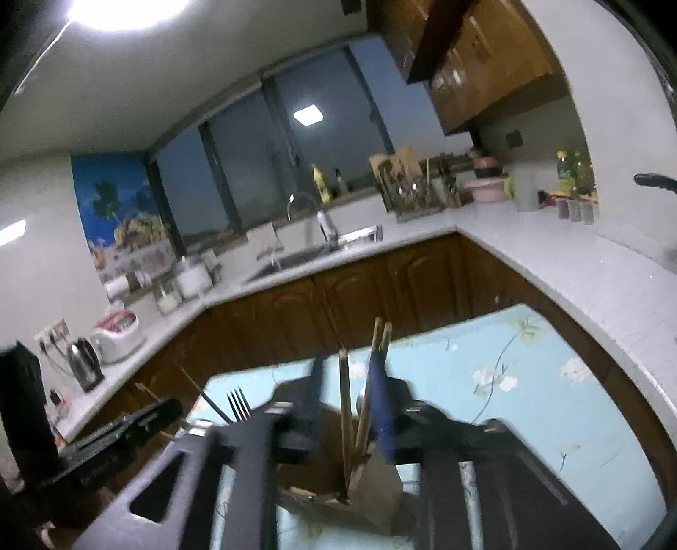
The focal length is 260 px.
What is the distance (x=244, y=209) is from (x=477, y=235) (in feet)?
5.629

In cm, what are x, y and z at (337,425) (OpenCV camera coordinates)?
(-0.6, 11.5, 20.1)

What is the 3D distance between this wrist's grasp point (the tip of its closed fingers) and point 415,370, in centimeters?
33.4

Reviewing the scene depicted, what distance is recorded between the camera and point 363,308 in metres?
1.268

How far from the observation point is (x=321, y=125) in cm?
159.9

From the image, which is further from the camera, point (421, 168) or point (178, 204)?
point (178, 204)

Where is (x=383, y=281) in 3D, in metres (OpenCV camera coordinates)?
(0.185, -0.040, 1.202)

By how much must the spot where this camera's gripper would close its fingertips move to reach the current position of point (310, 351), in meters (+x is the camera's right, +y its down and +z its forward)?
(-0.188, 0.302, 1.285)

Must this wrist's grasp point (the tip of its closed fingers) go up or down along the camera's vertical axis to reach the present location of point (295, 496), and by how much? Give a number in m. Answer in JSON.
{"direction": "down", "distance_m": 0.144}

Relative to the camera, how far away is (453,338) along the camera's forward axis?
1.498 feet

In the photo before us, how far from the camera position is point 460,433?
0.063 metres

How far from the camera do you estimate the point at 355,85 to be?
57.39 inches

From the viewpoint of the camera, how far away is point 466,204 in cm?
138.9

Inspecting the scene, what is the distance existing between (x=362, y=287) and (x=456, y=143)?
48.43 inches

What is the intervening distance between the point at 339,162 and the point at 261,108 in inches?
31.42

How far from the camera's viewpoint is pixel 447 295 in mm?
1184

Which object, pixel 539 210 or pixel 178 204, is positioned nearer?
pixel 539 210

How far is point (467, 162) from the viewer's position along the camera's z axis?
4.560 ft

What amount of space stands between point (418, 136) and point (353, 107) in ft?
1.658

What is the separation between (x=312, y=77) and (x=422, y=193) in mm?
1249

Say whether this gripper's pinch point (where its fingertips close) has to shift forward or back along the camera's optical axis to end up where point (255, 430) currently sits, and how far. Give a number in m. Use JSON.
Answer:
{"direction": "back", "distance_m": 0.062}

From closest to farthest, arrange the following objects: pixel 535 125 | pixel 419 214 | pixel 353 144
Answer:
pixel 535 125, pixel 419 214, pixel 353 144

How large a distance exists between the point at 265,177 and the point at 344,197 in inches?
26.71

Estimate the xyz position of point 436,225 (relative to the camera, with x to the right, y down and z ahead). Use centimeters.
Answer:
(43.8, -30.6, 115.7)

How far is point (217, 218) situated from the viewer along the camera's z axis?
1941 mm

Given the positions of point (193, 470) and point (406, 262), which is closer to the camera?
point (193, 470)

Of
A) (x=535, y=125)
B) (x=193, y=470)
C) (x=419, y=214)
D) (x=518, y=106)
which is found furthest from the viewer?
(x=419, y=214)
